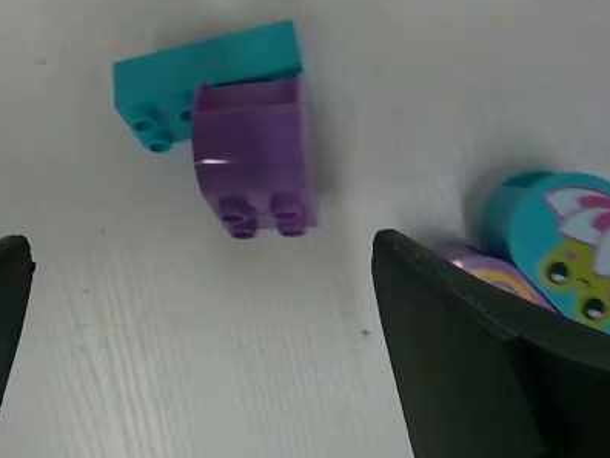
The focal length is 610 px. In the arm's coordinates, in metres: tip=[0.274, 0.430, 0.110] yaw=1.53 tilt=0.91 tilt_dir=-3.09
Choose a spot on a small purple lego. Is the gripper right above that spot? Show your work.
Small purple lego: at (247, 125)
Where the gripper would land: (223, 233)
Offset right in the image ~ 0.011 m
Offset up in the image ~ 0.031 m
Image right, in the arm's axes = (cos(yaw), sin(yaw)) = (cos(1.53), sin(1.53)) = (0.041, 0.999)
Image up, in the arm's axes = (-sin(yaw), cos(yaw)) = (-0.999, 0.041)
Move = offset right * image right + offset up * image up = 0.011 * (0.041, 0.999) + 0.031 * (-0.999, 0.041) = (-0.031, 0.012) m
New position = tip + move = (0.274, 0.430) + (-0.031, 0.012) = (0.243, 0.442) m
Distance to move = sqrt((-0.031)**2 + 0.012**2) = 0.033 m
Lined up (within 0.02 m)? 0.033 >= 0.02, so no
